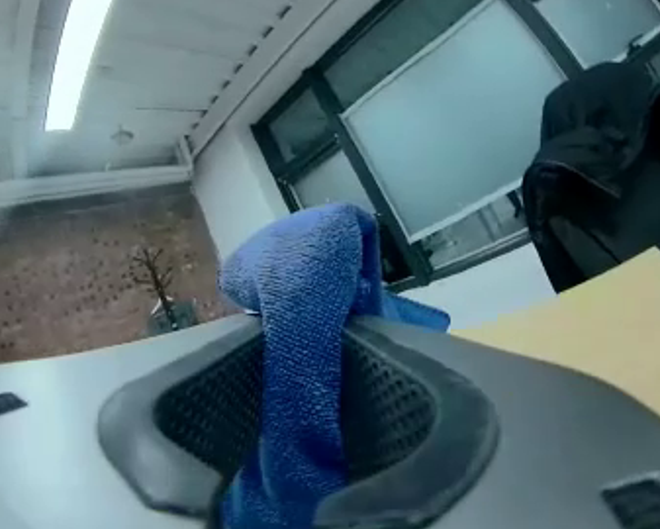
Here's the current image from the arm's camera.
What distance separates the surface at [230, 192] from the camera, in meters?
3.183 meters.

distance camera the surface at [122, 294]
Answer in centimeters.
269.3 centimeters.

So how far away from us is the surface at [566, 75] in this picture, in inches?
57.3 inches.

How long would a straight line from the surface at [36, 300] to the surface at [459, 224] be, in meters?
3.778 meters.

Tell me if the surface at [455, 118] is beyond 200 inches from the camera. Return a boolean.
False

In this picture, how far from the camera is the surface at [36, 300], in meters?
2.066 meters.

